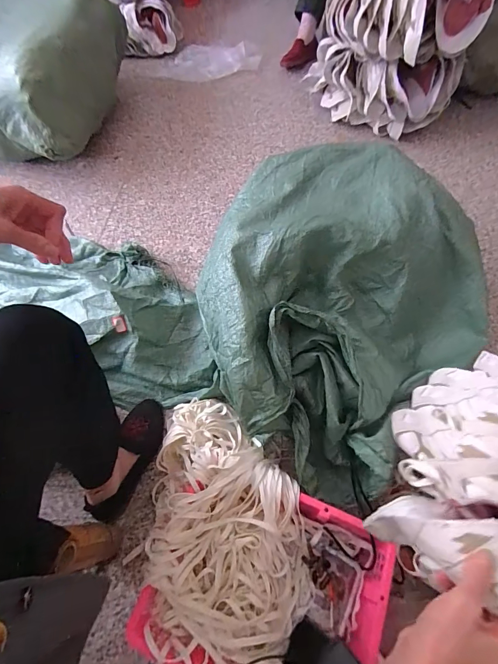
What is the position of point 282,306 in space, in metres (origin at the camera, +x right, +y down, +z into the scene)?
(0.054, -0.041, 0.560)

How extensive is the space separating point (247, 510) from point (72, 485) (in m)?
0.353

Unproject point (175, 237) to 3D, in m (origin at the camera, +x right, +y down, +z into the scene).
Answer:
(-0.201, -0.259, 0.938)

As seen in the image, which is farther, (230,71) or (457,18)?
(230,71)

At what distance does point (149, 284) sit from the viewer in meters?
0.851

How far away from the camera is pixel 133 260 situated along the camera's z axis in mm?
862

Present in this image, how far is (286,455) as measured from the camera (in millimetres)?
709

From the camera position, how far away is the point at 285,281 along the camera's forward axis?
59.6 cm

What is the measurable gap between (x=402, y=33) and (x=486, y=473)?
0.957 metres

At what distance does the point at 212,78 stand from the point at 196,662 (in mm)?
1524

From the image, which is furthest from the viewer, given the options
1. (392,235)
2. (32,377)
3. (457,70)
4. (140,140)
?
(140,140)

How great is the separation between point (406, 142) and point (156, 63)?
3.070 feet

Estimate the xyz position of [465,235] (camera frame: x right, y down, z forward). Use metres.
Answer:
(0.369, -0.166, 0.590)

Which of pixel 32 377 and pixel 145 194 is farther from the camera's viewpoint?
pixel 145 194

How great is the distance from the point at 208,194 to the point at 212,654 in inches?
39.43

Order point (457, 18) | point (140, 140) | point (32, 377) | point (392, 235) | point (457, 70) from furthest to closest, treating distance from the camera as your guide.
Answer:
point (140, 140)
point (457, 70)
point (457, 18)
point (392, 235)
point (32, 377)

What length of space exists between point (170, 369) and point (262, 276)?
1.044ft

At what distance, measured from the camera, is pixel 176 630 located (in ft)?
1.702

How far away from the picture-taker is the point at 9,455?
16.44 inches

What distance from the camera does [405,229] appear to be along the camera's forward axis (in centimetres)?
56.2

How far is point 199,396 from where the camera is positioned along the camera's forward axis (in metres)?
0.738

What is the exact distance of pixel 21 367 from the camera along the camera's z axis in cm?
41.6

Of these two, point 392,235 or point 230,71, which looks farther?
point 230,71
